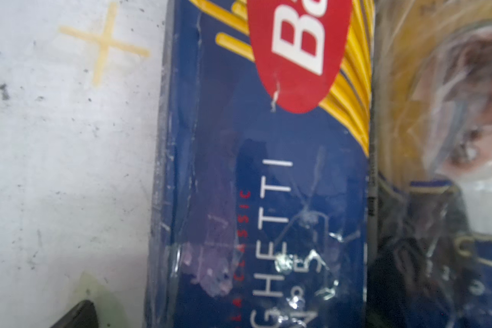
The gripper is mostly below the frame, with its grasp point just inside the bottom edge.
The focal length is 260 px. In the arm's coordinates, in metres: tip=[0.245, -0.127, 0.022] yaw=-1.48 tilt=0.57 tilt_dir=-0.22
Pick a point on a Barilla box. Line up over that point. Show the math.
Barilla box: at (263, 205)
Where the gripper would land: (221, 318)
Offset right in the picture ≈ 0.008 m
Offset up in the picture ≈ 0.038 m
Picture right, in the arm's axes = (cos(yaw), sin(yaw)) = (cos(-1.48), sin(-1.48)) = (0.091, -0.996)
Picture up, in the arm's axes = (-sin(yaw), cos(yaw)) = (0.996, 0.091)
Move = offset right × picture right + offset up × picture up = 0.008 × (0.091, -0.996) + 0.038 × (0.996, 0.091) = (0.039, -0.005) m
Goal = tip + move = (0.245, -0.127) + (0.039, -0.005) = (0.284, -0.132) m
Length of the move = √(0.039² + (-0.005)²) = 0.039 m
Lined up to begin with (within 0.02 m)? 0.039 ≥ 0.02, so no
